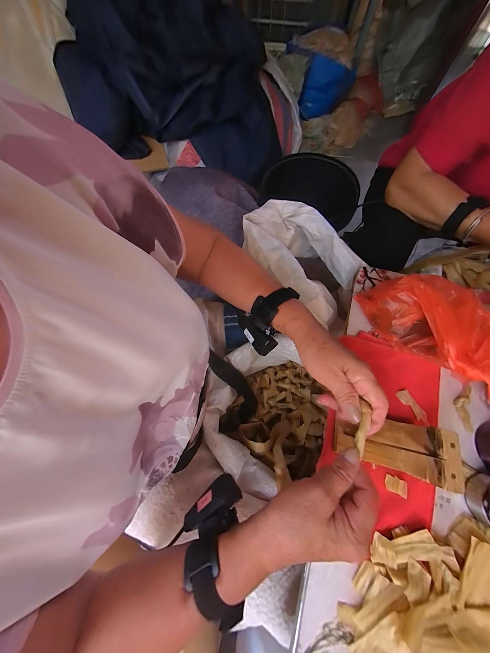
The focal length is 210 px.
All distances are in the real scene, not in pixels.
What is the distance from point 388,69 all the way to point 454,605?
2.17m

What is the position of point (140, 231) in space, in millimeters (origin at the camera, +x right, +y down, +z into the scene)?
(-102, -93, 205)

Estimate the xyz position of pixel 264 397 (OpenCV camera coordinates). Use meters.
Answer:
(0.045, 0.162, 0.481)

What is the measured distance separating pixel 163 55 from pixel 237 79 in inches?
10.36

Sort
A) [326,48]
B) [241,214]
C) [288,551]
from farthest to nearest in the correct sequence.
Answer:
1. [326,48]
2. [241,214]
3. [288,551]

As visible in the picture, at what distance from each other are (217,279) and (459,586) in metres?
0.46

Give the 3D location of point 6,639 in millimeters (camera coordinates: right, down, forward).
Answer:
(-160, 210, 141)

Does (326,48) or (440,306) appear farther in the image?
(326,48)

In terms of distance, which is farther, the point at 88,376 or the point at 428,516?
the point at 428,516

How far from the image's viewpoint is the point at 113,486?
17.6 cm

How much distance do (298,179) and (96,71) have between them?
2.711ft

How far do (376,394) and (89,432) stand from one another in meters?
0.27

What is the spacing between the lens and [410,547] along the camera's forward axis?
24.7cm

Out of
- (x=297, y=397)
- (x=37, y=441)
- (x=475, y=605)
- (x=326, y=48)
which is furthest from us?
(x=326, y=48)

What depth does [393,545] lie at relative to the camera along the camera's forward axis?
9.67 inches

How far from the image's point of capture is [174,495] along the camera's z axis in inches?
12.65

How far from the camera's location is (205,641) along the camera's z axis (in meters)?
0.33

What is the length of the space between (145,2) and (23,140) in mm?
1027

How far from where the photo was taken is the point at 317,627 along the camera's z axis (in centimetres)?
23.6

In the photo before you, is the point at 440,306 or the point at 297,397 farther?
the point at 297,397

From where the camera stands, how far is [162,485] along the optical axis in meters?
0.33

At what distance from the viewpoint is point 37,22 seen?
754 mm

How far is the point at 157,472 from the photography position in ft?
0.75
